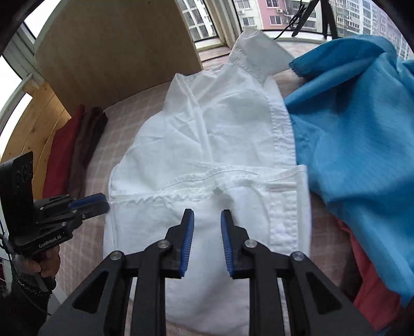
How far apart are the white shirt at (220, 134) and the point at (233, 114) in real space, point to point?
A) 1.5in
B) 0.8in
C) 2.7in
A
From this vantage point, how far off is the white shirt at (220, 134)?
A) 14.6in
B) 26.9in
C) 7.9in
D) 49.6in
C
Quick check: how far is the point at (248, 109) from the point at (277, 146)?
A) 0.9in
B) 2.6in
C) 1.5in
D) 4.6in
B
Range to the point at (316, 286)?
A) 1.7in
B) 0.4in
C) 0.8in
A
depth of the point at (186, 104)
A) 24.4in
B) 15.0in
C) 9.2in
C
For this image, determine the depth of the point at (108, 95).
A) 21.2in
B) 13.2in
B
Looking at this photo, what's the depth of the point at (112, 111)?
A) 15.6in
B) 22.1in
A
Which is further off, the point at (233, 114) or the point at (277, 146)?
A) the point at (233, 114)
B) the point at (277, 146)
A
